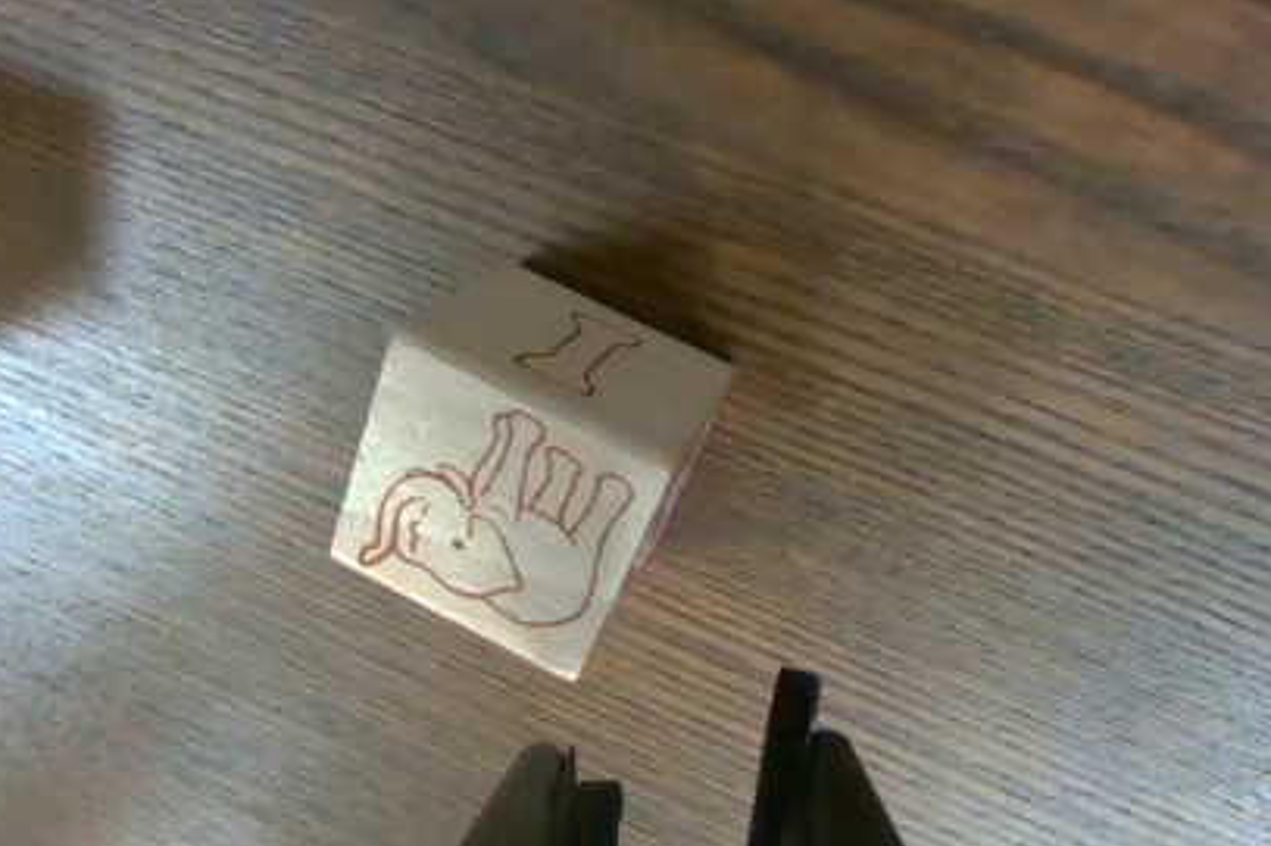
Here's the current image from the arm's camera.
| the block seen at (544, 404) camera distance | 9.6 centimetres |
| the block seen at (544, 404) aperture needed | 3.1 centimetres |
